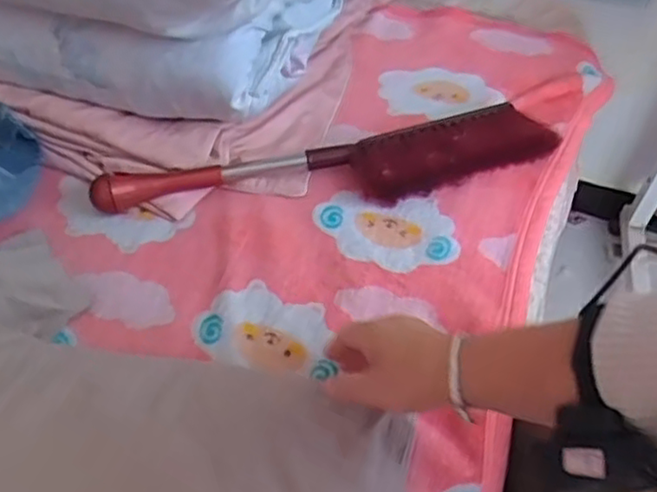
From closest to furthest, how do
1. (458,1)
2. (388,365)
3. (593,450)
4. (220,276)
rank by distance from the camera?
(593,450) < (388,365) < (220,276) < (458,1)

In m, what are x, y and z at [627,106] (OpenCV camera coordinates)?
(0.479, -0.223, 1.082)

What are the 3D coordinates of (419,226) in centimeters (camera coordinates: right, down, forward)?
(9.3, -2.0, 68.6)

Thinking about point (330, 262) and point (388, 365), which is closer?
point (388, 365)

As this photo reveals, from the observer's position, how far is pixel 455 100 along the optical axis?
805 mm

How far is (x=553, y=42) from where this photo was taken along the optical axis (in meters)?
0.869

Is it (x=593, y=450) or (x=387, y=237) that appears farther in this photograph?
(x=387, y=237)

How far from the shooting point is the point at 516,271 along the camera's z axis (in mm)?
651

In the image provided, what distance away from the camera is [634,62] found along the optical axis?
40.23 inches

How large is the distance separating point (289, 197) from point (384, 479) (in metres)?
0.323

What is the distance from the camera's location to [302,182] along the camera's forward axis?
728mm

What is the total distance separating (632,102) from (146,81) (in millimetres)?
780

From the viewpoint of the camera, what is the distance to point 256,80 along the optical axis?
682 millimetres

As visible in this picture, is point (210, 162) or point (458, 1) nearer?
point (210, 162)

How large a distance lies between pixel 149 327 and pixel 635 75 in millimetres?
838

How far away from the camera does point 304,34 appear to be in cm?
75.5

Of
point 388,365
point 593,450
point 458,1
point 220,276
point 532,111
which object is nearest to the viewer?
point 593,450

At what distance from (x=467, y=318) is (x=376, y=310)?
0.084 metres

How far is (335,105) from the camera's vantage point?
2.644 ft

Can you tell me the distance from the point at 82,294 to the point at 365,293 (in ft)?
0.883

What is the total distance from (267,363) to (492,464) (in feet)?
0.685

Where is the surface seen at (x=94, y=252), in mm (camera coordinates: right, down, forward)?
(-234, 7, 674)

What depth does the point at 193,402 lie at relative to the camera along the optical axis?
526 mm
